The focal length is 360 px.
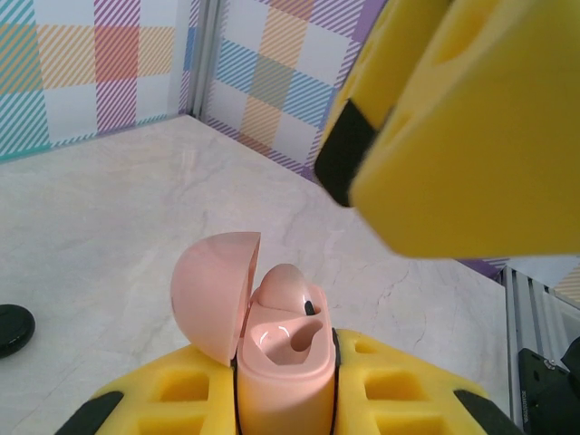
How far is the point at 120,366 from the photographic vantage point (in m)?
0.318

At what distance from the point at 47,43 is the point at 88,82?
0.280 feet

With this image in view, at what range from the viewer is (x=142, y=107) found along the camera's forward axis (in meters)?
0.704

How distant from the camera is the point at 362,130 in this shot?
91mm

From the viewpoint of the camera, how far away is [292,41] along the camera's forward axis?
2.248 feet

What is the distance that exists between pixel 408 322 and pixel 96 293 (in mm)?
379

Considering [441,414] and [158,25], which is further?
[158,25]

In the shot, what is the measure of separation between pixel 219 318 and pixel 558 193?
5.4cm

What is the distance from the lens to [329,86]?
27.09 inches

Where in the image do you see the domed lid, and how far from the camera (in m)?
(213, 292), 0.067 m

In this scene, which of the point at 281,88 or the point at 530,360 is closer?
the point at 530,360

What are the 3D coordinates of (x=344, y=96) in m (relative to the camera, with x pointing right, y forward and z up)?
(0.017, 0.102, 0.035)

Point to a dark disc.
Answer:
[14, 328]

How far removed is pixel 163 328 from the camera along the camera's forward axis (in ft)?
1.184

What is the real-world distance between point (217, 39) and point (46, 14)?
340 mm

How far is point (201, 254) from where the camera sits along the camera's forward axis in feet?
0.242

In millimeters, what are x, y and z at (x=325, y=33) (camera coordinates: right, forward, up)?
(75, 651, 342)

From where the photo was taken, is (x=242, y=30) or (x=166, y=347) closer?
(x=166, y=347)

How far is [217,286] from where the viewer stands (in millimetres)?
68

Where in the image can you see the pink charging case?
(283, 362)
